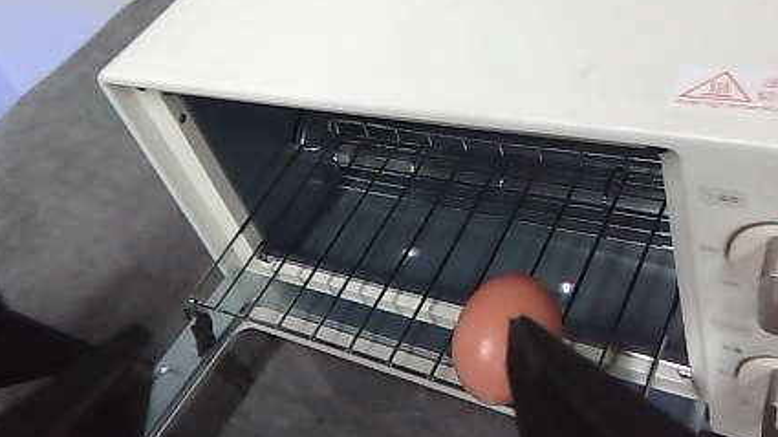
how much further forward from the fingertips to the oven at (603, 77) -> 18.0cm
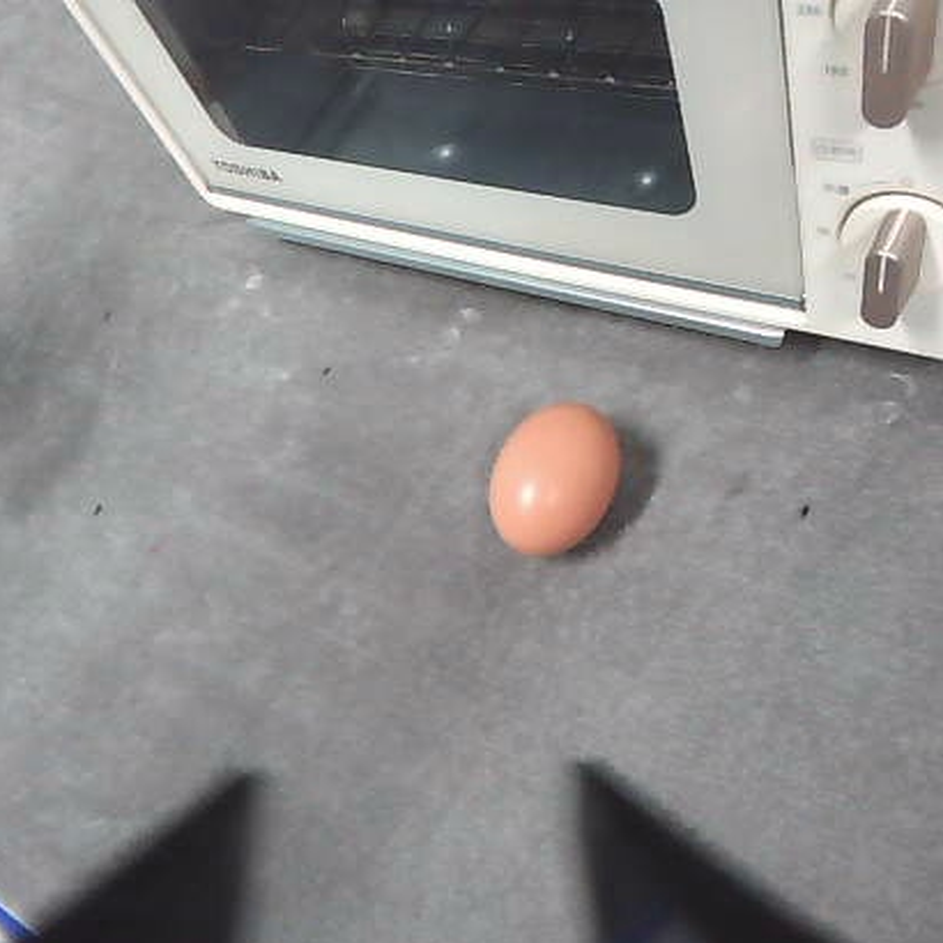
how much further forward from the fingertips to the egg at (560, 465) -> 23.4cm
